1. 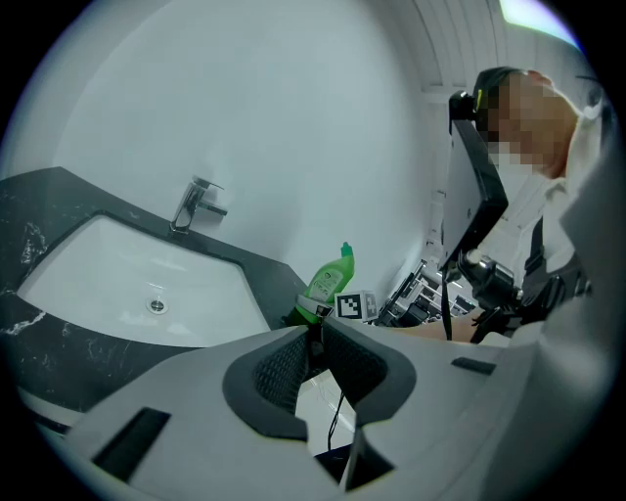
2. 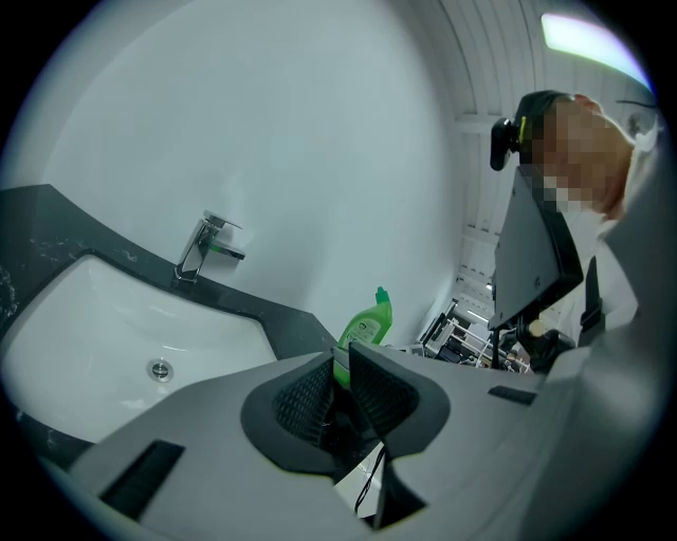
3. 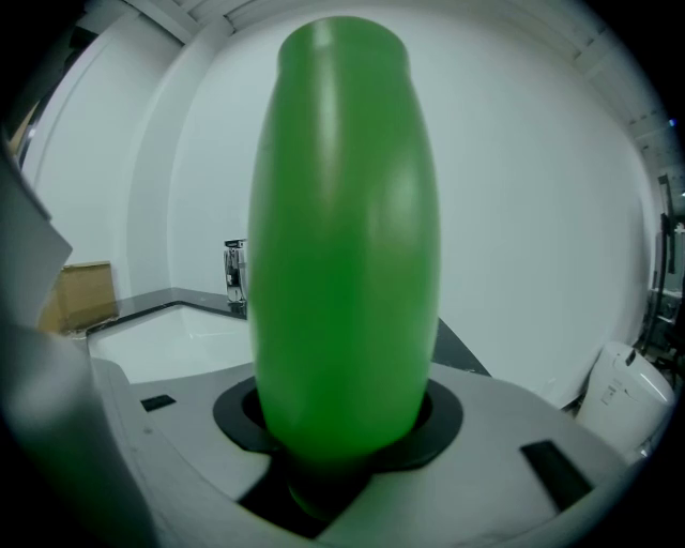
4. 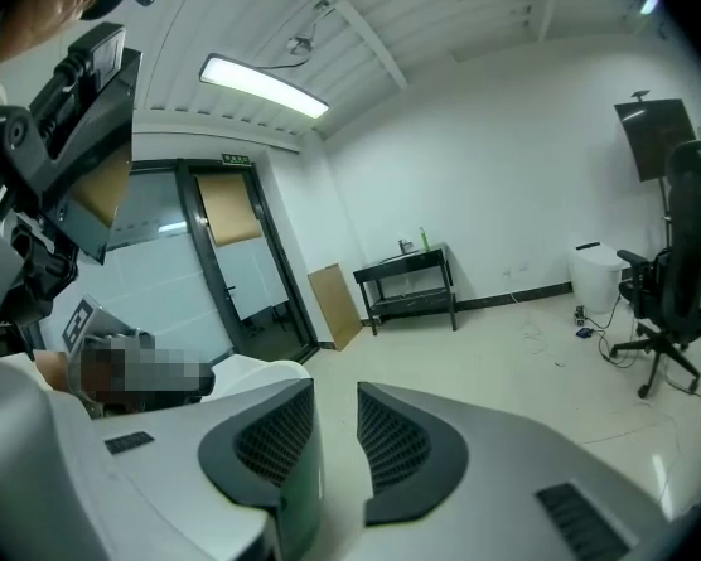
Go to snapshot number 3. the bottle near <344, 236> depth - 0.039 m
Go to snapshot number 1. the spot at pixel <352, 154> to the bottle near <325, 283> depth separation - 0.297 m
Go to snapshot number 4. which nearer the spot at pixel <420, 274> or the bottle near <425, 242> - the bottle near <425, 242>
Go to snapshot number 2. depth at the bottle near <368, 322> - 0.347 m
